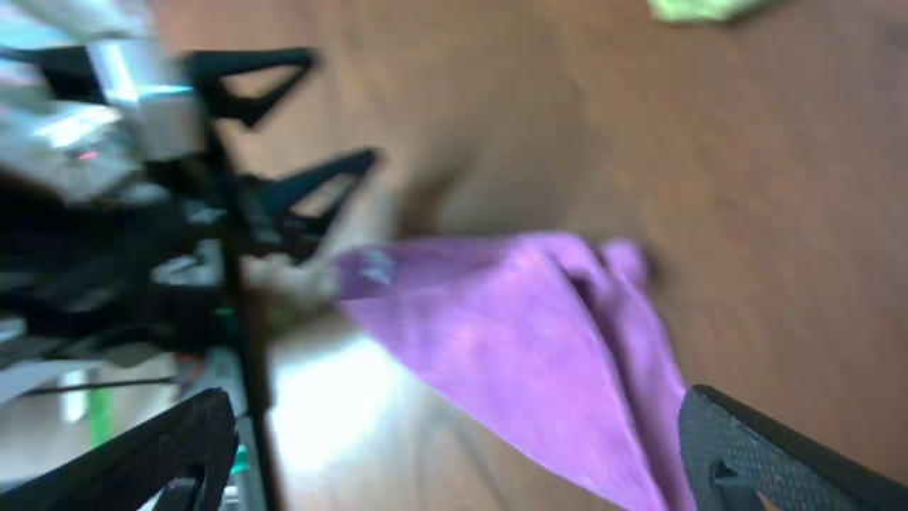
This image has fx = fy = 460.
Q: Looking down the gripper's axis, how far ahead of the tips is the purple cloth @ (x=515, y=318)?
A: 270 mm
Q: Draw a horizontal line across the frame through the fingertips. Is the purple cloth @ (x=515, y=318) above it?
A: Yes
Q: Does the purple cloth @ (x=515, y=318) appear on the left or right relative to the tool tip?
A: Right
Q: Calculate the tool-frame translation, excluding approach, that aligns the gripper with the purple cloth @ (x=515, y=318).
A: Right 55 mm, down 147 mm
